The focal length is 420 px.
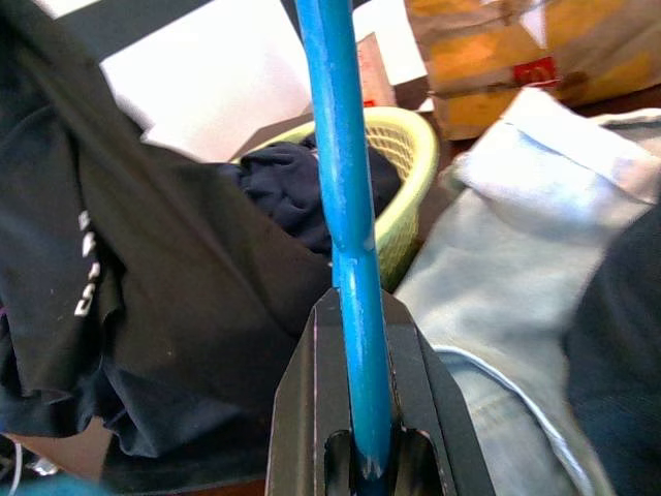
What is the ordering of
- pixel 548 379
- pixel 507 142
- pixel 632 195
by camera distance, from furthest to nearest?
1. pixel 507 142
2. pixel 632 195
3. pixel 548 379

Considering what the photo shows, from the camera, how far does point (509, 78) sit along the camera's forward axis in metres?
0.367

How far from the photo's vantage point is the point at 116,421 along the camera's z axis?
227 mm

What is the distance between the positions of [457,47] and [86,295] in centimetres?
33.3

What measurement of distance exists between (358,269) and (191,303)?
6.24 inches

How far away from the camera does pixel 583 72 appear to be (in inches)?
14.07

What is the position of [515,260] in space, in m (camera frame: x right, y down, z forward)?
(0.108, 0.011, 0.246)

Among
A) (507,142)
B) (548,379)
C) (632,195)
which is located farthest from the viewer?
(507,142)

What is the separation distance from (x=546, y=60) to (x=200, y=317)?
34.3cm

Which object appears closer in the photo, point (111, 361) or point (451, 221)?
point (111, 361)

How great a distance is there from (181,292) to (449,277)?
0.148 m

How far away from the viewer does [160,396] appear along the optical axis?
20.6 centimetres

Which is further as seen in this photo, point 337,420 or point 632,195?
point 632,195

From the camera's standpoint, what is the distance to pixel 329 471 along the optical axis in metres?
0.062

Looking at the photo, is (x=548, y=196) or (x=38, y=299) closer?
(x=38, y=299)

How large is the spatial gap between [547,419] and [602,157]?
161mm

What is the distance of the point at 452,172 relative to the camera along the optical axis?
30.7cm

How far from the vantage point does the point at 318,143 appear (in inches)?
2.34

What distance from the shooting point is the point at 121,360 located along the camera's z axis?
0.193m

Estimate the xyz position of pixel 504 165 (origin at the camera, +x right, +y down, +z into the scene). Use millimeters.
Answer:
(111, -50, 270)

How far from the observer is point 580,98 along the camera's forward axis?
37.8cm

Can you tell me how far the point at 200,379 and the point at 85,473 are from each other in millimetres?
218

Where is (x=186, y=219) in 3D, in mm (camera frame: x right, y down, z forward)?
(-71, -11, 204)
